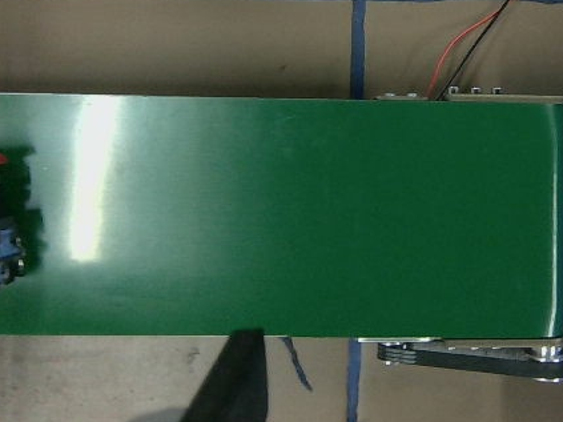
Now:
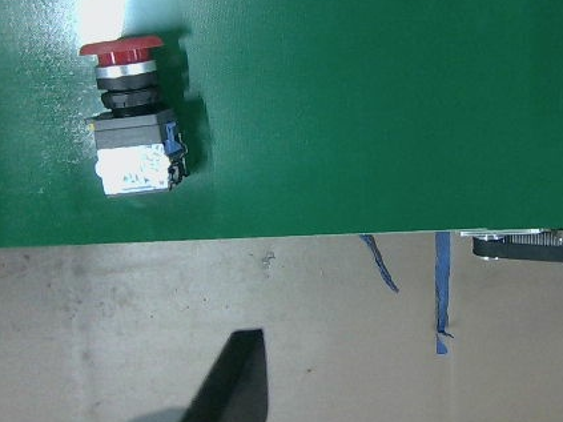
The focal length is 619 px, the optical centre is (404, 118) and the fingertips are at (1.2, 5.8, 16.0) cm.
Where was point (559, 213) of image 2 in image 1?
[445, 324]
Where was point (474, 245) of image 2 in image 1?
[378, 350]
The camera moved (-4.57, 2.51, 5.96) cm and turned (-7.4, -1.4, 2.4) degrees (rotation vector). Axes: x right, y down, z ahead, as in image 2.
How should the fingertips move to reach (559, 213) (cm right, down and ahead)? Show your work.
Same point in image 1: (445, 324)
Lens distortion: small
Corrected for the turn = (445, 324) rotated by (7.4, 1.4, -2.4) degrees = (465, 237)
Shift in x = 465 - 559 = -94 px
Pixels from centre = 465 - 404 = 61 px
Depth = (focal length * move right - pixels from centre * move ahead) / shift = (619 * (-4.57) - 61 * 5.96) / (-94) = (-2828.83 - 363.56) / (-94) = -3192.39 / (-94) = 34.0 cm
Right of the camera = (x - centre x) * depth / focal length = (559 - 404) * 34.0 / 619 = 8.5 cm
Down from the camera = (y - centre y) * depth / focal length = (213 - 118) * 34.0 / 619 = 5.2 cm
From the fingertips = (right, down, depth) - fingertips = (8.5, 5.2, 34.0) - (1.2, 5.8, 16.0) = (7.3, -0.6, 18.0) cm
Between the fingers? no
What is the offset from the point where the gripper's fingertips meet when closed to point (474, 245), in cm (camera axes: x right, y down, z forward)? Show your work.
Same point in image 1: (378, 350)
Lens distortion: small
Corrected for the turn = (378, 350) rotated by (7.4, 1.4, -2.4) degrees = (402, 263)
Shift in x = 402 - 474 = -72 px
Pixels from centre = 402 - 404 = -2 px
Depth = (focal length * move right - pixels from centre * move ahead) / shift = (619 * (-4.57) - (-2) * 5.96) / (-72) = (-2828.83 - (-11.92)) / (-72) = -2816.91 / (-72) = 39.1 cm
Right of the camera = (x - centre x) * depth / focal length = (474 - 404) * 39.1 / 619 = 4.4 cm
Down from the camera = (y - centre y) * depth / focal length = (245 - 118) * 39.1 / 619 = 8.0 cm
From the fingertips = (right, down, depth) - fingertips = (4.4, 8.0, 39.1) - (1.2, 5.8, 16.0) = (3.2, 2.2, 23.1) cm
Between the fingers? no
